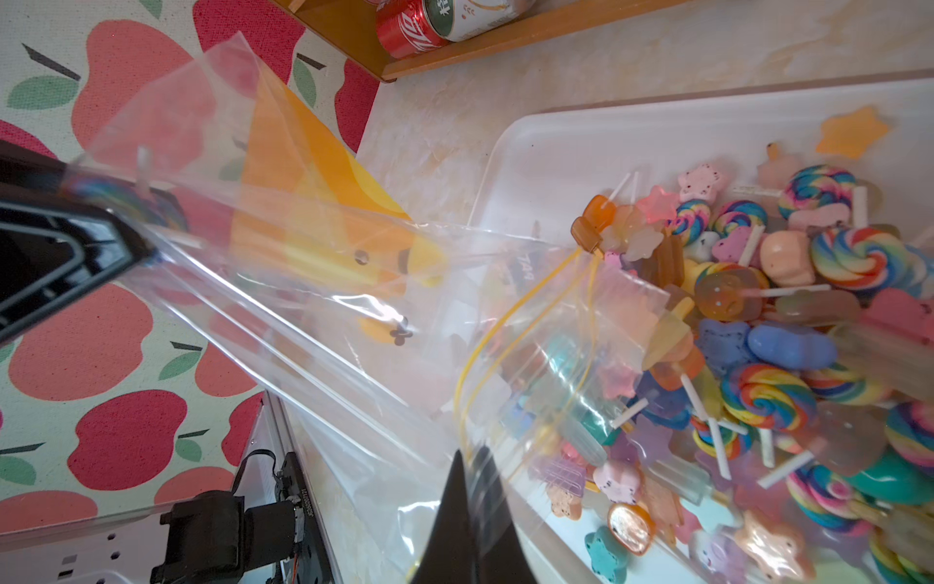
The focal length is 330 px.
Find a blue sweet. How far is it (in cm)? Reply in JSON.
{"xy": [786, 345], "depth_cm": 11.9}
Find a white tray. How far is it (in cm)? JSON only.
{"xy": [562, 156], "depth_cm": 26.1}
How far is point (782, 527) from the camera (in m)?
0.132
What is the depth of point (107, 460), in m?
0.551
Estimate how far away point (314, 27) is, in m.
0.441
